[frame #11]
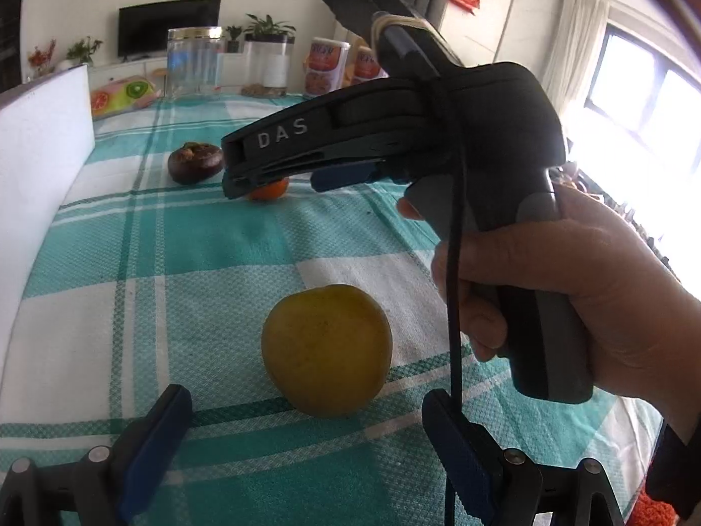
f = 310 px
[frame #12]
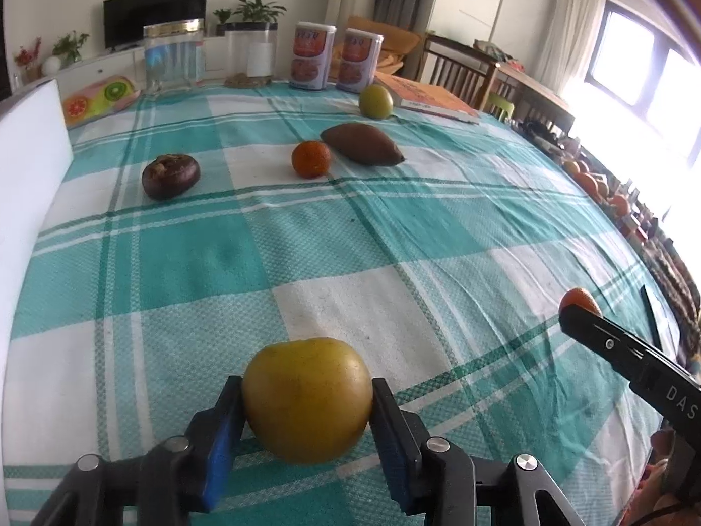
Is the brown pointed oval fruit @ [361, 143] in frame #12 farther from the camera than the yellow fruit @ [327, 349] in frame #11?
yes
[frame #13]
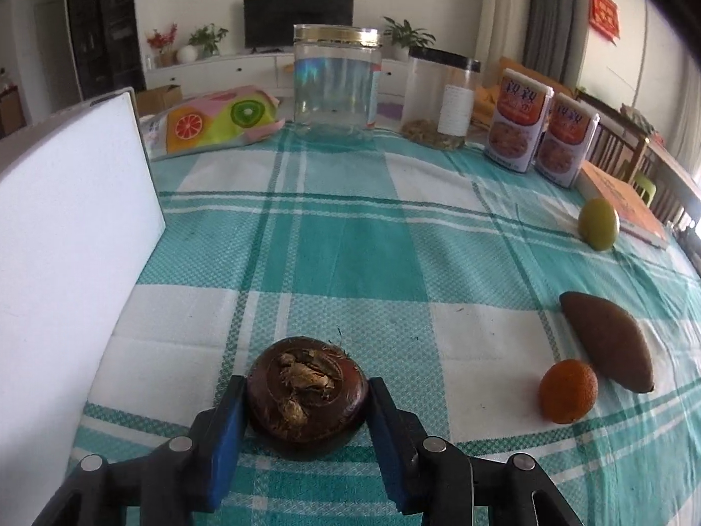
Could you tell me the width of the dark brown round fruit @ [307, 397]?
0.041 m
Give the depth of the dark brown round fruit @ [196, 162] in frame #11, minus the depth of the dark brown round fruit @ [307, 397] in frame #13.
0.105 m
